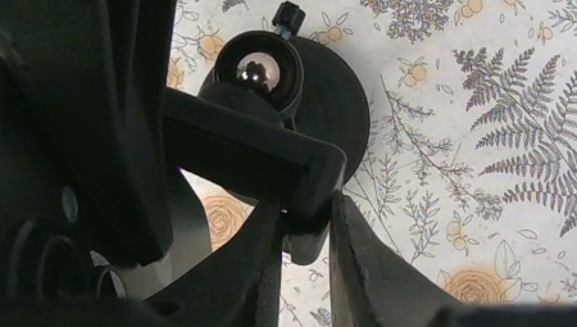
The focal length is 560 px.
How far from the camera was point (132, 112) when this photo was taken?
0.106m

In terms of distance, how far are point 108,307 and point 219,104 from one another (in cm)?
12.1

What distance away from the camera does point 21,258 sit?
6.9 cm

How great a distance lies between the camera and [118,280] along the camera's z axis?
4.08 inches

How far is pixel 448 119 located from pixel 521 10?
3.50 inches

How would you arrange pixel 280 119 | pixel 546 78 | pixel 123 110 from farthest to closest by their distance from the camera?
pixel 546 78 → pixel 280 119 → pixel 123 110

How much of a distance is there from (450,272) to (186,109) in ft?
0.876

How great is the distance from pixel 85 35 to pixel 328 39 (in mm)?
303

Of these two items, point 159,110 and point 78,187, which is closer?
point 78,187

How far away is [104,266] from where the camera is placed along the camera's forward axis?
0.325 feet

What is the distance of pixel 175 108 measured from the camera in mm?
150

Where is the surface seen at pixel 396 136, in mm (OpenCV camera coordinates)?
(72, -18, 364)

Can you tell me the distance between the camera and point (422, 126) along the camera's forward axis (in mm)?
363

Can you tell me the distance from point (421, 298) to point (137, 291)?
6.0 centimetres

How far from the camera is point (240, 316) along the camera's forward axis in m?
0.070

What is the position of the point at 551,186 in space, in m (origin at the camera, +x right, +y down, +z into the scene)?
(0.175, 0.015, 0.362)

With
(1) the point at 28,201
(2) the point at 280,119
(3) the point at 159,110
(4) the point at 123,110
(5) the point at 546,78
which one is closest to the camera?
(1) the point at 28,201

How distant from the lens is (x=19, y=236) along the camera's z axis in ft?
0.230

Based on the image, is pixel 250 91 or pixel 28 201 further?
pixel 250 91

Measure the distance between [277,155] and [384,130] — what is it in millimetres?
232

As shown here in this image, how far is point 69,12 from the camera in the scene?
7.0cm

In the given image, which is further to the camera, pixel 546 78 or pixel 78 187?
pixel 546 78

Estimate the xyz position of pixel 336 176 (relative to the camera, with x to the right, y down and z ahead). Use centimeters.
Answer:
(1.2, 0.3, 14.2)
